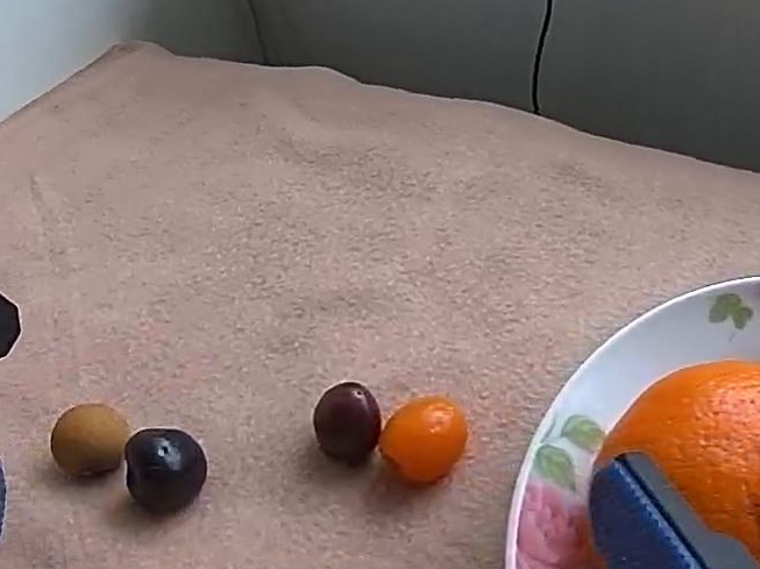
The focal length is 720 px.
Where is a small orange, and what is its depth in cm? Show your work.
Pixel: (425, 436)
Opposite edges: (394, 469), (456, 406)
Apparent size = √((456 - 394)² + (469 - 406)²) = 88 px
Actual size ≈ 2.6 cm
Distance = focal length · actual size / apparent size = 720 · 2.6 / 88 = 21.3 cm
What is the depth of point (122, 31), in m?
0.496
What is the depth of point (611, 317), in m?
0.233
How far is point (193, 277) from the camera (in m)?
0.297
